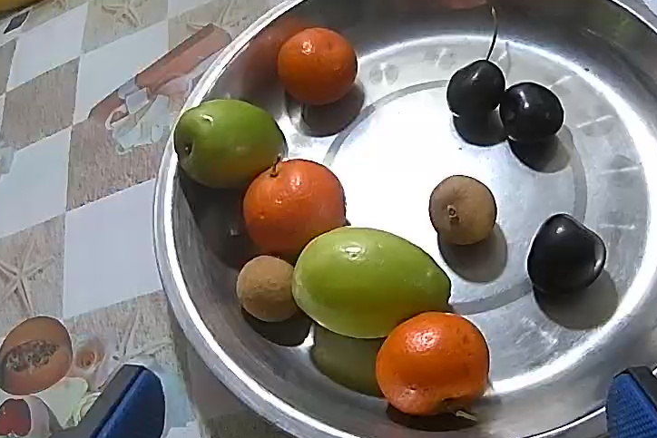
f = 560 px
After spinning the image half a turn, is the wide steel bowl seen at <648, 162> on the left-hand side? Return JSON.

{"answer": "yes"}

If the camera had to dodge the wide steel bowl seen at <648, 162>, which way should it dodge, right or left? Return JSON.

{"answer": "left"}

